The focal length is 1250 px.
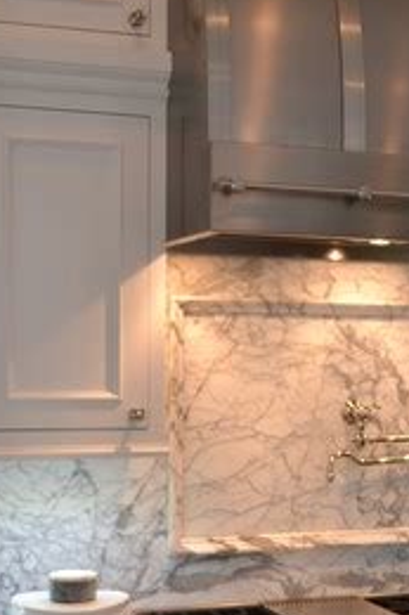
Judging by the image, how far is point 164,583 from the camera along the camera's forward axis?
129 inches

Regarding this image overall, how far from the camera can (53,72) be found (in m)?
2.94

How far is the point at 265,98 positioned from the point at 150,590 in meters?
1.31

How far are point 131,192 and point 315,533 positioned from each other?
3.61 feet

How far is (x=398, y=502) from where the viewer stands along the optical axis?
352 centimetres

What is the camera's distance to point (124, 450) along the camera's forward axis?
2.97 metres

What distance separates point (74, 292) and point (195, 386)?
1.74 ft

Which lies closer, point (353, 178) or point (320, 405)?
point (353, 178)

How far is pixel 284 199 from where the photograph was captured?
2.83 meters

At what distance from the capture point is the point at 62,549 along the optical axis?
10.5 feet

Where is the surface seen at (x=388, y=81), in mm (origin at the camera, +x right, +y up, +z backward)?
(430, 520, -2966)

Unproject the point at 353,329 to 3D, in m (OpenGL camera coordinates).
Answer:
(0.42, -0.06, -3.49)

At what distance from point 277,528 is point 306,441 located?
0.25 metres

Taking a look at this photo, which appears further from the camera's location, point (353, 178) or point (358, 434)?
point (358, 434)

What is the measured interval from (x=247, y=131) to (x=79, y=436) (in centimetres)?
80

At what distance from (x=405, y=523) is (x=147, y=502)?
0.77 m

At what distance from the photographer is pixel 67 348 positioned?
2.93 m

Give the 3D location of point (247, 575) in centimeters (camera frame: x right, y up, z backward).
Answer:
(11, -73, -337)

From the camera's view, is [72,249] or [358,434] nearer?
[72,249]

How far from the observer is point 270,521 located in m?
3.39

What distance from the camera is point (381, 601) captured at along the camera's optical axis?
3379 mm
